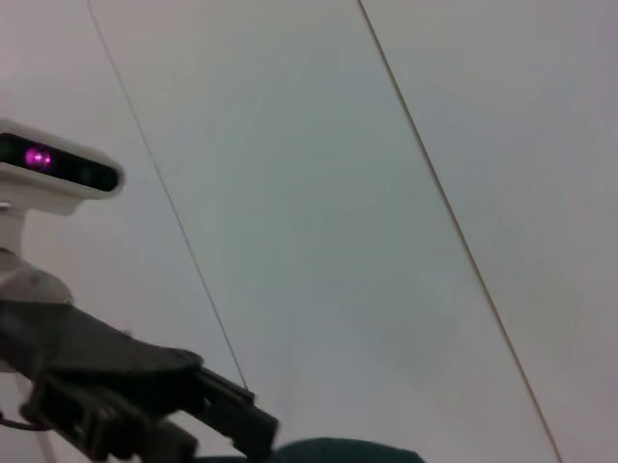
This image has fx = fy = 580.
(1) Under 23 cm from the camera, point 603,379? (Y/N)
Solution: N.
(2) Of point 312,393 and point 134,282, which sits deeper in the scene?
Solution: Point 134,282 is farther.
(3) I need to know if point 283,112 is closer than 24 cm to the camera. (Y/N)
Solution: N.
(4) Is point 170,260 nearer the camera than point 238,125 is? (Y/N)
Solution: N.
